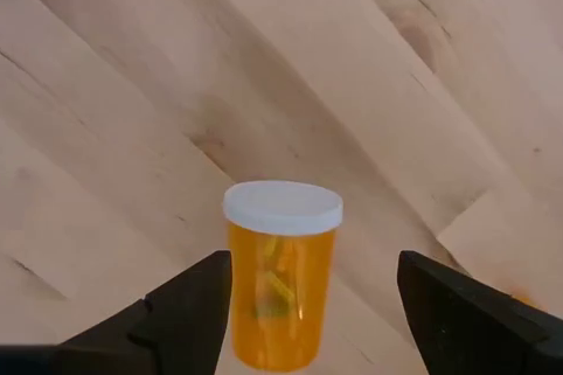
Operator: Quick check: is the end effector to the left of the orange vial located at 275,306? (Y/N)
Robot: N
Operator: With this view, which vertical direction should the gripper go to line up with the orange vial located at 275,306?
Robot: Down
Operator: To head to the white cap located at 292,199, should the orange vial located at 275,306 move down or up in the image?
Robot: Up
